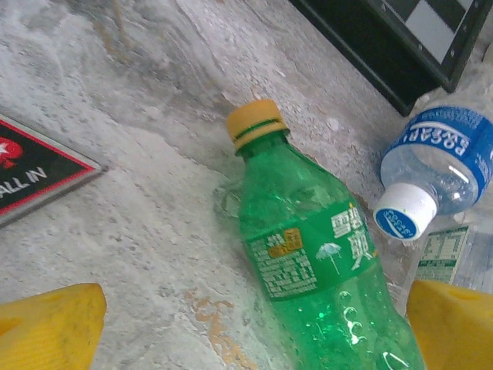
how far do I still have to push forward to be even with the black-and-red card
a: 118 mm
b: 83 mm
c: 167 mm
d: 59 mm
d

Is the arm lined up on the green bottle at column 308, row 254, give or take 10 mm?
a: No
b: Yes
a

Gripper needs to go left or right to reach the black-and-red card?
a: left
b: right
a

What's the image-vertical offset of the black-and-red card from the gripper's line in the wrist camera?
a: down: 20 mm
b: up: 20 mm
b

